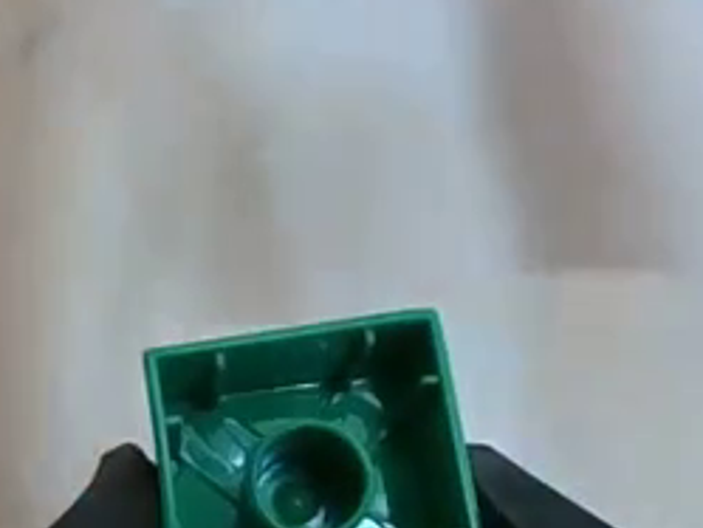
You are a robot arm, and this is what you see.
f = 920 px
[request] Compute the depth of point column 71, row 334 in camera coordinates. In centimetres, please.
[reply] Point column 71, row 334 sits about 16.8 centimetres away.
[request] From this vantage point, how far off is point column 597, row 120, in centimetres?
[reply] About 20.2 centimetres.
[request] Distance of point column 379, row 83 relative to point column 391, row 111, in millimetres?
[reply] Estimated: 7 millimetres.
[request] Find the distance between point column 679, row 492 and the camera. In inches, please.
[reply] 6.8 inches.
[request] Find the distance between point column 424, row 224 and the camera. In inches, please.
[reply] The depth is 7.4 inches.
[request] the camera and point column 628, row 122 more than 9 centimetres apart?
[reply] yes
